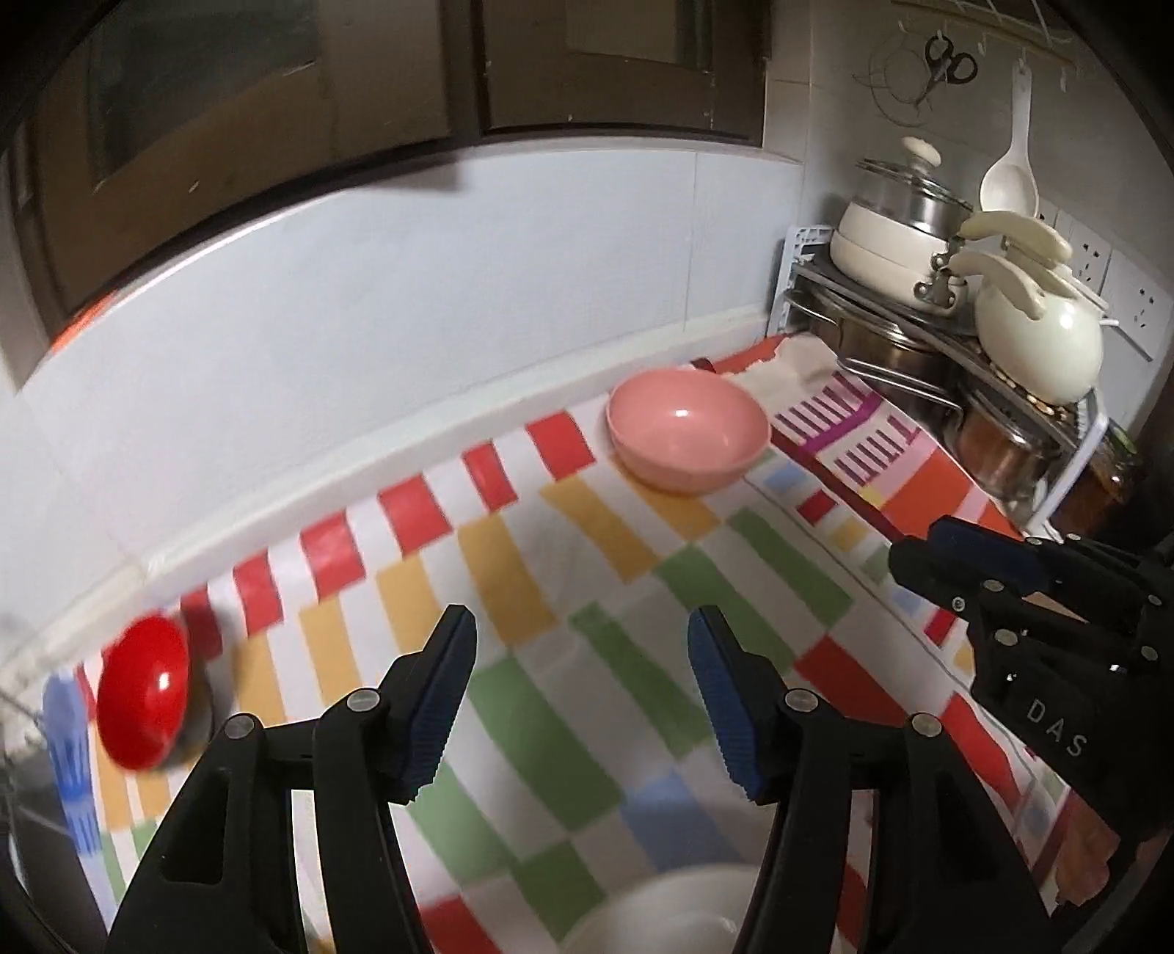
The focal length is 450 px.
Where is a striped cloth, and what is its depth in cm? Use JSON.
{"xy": [580, 780], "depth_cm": 19.6}
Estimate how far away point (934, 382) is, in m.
0.341
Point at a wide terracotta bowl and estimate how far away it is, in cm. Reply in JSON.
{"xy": [687, 428], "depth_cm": 35.0}
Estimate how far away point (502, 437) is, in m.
0.339
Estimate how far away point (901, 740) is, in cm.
5.8
